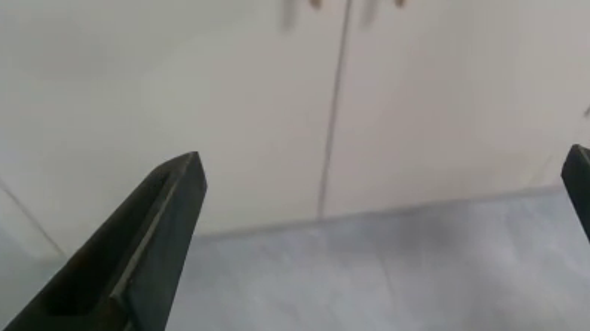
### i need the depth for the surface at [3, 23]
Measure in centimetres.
Approx. 43.3 cm.

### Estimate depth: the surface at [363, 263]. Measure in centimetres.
Approx. 87.4 cm.

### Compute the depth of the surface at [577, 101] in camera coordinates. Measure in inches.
Approx. 27.3 in.

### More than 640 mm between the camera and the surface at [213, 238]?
Yep.

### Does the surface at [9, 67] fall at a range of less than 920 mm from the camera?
Yep.

